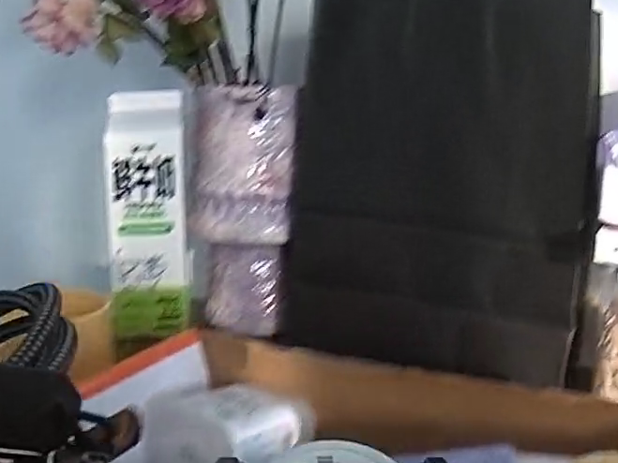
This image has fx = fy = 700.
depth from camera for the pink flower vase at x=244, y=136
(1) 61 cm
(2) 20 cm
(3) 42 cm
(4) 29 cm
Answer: (1) 61 cm
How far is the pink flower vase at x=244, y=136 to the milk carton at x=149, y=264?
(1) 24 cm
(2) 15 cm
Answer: (2) 15 cm
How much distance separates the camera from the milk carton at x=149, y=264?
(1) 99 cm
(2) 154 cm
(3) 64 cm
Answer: (3) 64 cm
